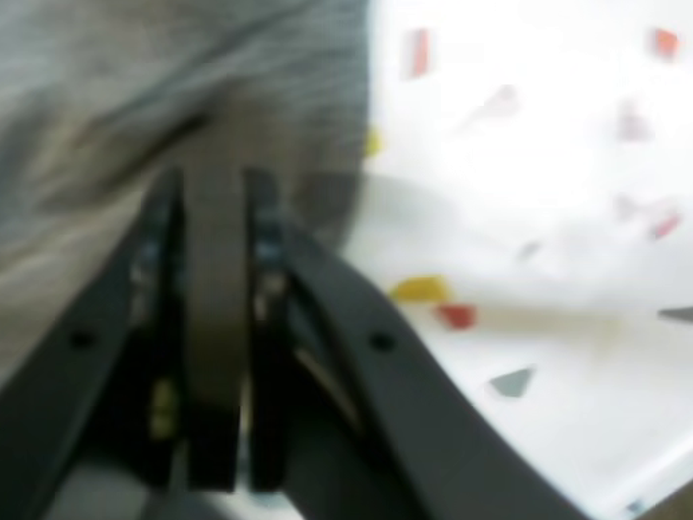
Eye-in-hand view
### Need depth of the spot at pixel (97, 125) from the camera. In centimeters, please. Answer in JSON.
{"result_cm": 14.1}

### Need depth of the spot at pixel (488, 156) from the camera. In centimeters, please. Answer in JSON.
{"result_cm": 15.2}

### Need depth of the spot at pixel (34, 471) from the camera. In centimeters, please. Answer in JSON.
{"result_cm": 6.1}

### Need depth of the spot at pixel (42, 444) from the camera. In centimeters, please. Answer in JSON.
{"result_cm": 6.5}

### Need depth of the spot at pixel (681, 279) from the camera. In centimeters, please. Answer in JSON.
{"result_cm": 15.6}

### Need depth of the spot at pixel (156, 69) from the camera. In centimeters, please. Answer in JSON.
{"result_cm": 13.8}

